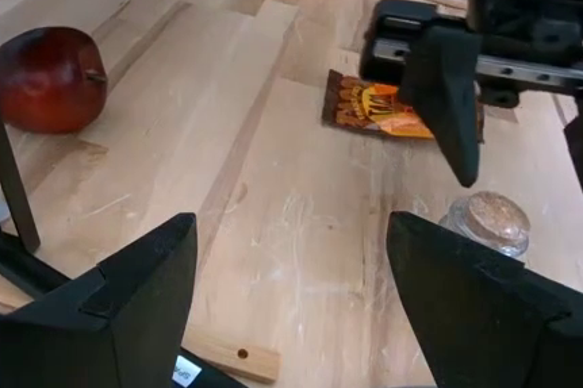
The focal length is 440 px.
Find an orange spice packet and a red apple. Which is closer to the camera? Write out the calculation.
Orange spice packet: at (382, 108), depth ≈ 35.9 cm
Red apple: at (49, 80), depth ≈ 25.9 cm
Depths: 25.9 < 35.9
Closer: red apple
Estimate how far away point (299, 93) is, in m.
0.374
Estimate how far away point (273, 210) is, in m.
0.274
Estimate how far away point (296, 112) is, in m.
0.354
